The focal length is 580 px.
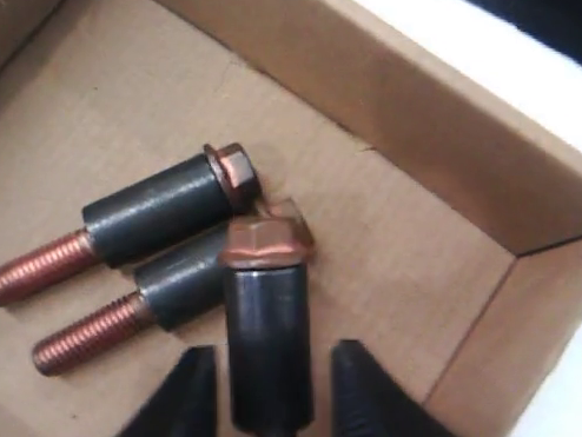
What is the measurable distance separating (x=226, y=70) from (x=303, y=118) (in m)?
0.027

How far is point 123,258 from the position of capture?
0.473 feet

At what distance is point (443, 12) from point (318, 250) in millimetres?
80

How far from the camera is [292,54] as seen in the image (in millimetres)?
147

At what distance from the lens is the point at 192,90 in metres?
0.167

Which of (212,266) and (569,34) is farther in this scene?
(569,34)

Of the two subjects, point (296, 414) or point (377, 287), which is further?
point (377, 287)

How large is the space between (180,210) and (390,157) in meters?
0.061

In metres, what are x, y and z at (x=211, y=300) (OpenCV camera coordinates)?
(-0.020, 0.020, 0.143)

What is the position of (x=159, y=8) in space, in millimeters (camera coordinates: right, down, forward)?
(-39, -62, 170)

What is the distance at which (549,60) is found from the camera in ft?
0.564

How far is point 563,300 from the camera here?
126 millimetres

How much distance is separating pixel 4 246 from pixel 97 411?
51mm

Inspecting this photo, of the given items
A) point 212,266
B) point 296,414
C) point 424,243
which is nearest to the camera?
point 296,414

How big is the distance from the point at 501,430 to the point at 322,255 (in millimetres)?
63

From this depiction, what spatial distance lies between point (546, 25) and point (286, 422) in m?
0.135

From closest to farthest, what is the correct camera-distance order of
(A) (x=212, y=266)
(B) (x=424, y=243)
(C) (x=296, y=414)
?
1. (C) (x=296, y=414)
2. (A) (x=212, y=266)
3. (B) (x=424, y=243)

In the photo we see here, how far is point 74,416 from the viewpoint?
15.0cm

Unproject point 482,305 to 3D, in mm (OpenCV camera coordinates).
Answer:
(52, 24, 160)

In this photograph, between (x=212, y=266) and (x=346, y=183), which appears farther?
(x=346, y=183)

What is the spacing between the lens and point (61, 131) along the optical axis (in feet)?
0.531

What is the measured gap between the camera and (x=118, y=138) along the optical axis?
16.3 cm

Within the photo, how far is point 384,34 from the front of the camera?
0.392 ft
